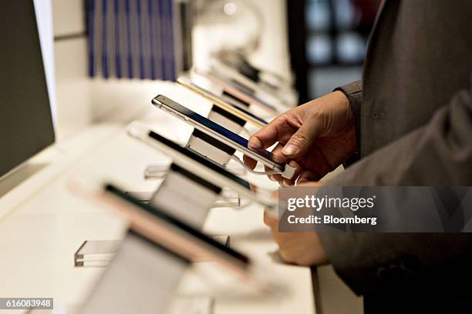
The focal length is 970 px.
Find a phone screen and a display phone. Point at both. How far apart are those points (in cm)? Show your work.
Phone screen: pixel (176, 224), depth ≈ 69.1 cm
Display phone: pixel (181, 236), depth ≈ 68.8 cm
Gap in the image plane ≈ 0.9 cm
Depth gap = 69.1 − 68.8 = 0.3 cm
Distance = √(gap in the image plane² + depth gap²) = √(0.9² + 0.3²) = 0.9 cm
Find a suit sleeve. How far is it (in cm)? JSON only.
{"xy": [355, 108], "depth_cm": 104.7}
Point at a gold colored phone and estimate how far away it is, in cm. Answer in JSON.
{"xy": [222, 103], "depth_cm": 110.8}
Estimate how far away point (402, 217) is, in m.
0.824
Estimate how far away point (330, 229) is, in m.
0.837
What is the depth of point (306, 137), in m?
0.993
